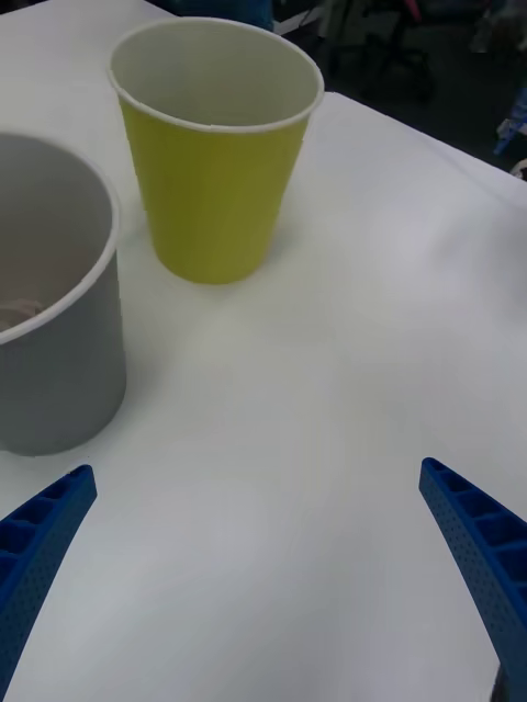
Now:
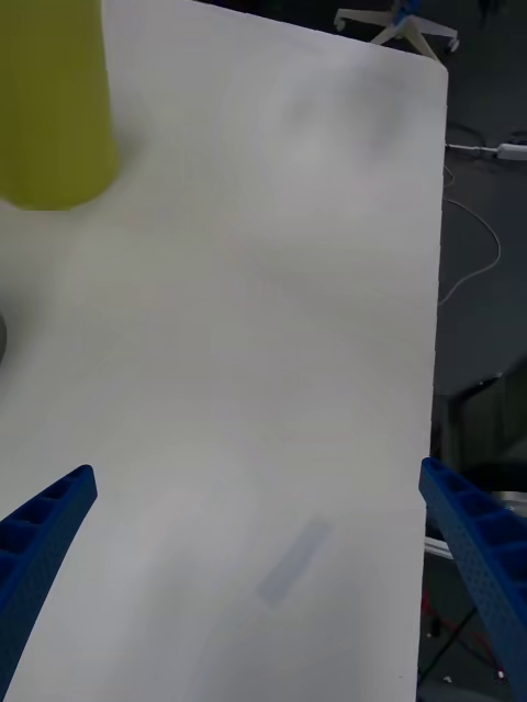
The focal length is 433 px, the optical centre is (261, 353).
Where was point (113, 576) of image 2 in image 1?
[148, 667]
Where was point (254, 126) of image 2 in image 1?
[403, 241]
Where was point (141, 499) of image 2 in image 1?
[195, 596]
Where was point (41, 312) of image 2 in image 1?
[161, 374]
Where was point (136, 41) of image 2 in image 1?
[316, 132]
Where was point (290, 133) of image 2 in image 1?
[437, 257]
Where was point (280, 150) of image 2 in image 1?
[422, 273]
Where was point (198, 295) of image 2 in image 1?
[304, 401]
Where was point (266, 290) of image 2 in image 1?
[371, 416]
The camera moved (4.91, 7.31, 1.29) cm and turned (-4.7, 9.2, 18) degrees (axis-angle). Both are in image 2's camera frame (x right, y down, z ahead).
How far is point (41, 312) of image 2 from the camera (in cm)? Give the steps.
Same point in image 1: (161, 374)
Lens distortion: small
Corrected for the turn = (161, 374) rotated by (4.7, -9.2, -18) degrees = (92, 382)
Shift in y = 382 - 312 = 70 px
Pixels from centre = 382 - 353 = 29 px
Depth = (focal length × move down - pixels from centre × move ahead) / shift = (433 × 7.31 - 29 × 1.29) / 70 = (3165.23 - 37.41) / 70 = 3127.82 / 70 = 44.7 cm
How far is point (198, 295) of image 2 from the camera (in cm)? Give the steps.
Same point in image 1: (304, 401)
Lens distortion: small
Corrected for the turn = (304, 401) rotated by (4.7, -9.2, -18) degrees = (242, 361)
Shift in y = 361 - 295 = 66 px
Pixels from centre = 361 - 353 = 8 px
Depth = (focal length × move down - pixels from centre × move ahead) / shift = (433 × 7.31 - 8 × 1.29) / 66 = (3165.23 - 10.32) / 66 = 3154.91 / 66 = 47.8 cm
